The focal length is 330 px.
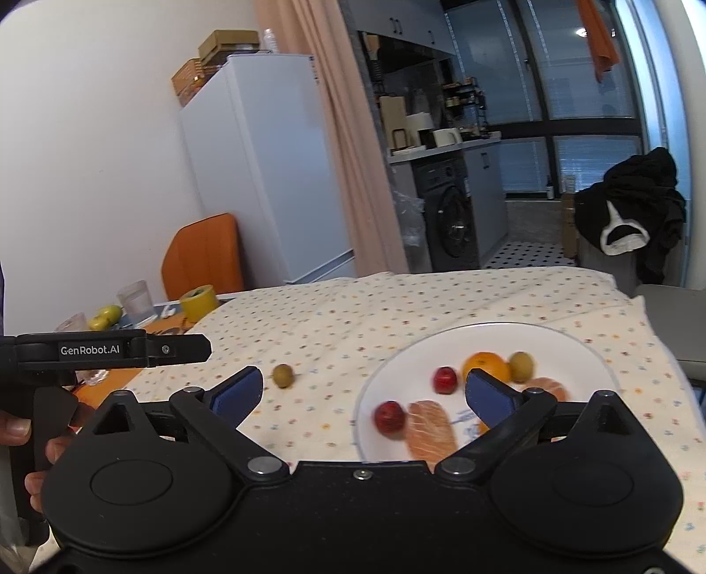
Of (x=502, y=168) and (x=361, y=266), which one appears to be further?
(x=502, y=168)

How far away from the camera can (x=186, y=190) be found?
1310 millimetres

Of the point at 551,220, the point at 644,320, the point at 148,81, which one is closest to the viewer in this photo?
the point at 644,320

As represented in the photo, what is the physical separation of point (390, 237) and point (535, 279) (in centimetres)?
99.5

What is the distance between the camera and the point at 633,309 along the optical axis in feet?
0.939

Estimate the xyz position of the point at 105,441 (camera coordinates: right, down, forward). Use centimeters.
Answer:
(-5.7, 3.3, 5.0)

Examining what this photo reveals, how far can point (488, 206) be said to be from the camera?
2285 millimetres

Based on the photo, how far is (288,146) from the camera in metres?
1.074

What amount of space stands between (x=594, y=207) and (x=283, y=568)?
119.7cm

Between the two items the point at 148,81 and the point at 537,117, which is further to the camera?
the point at 537,117

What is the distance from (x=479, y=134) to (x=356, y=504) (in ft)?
9.137

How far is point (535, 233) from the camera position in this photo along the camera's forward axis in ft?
8.086

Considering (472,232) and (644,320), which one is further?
(472,232)

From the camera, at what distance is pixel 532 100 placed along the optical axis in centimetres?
206.1

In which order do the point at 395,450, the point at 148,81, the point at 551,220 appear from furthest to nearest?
the point at 551,220 > the point at 148,81 > the point at 395,450

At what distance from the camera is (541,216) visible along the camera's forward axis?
2369 millimetres

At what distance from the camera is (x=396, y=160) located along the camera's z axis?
1552 millimetres

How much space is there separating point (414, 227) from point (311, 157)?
2.130ft

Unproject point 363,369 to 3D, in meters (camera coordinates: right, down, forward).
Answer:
(0.000, 0.083, 0.351)

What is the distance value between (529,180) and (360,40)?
1.800 meters

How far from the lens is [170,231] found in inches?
50.56

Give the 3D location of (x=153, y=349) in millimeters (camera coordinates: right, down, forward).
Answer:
(-130, 35, 172)

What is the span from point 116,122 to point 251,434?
1493 mm
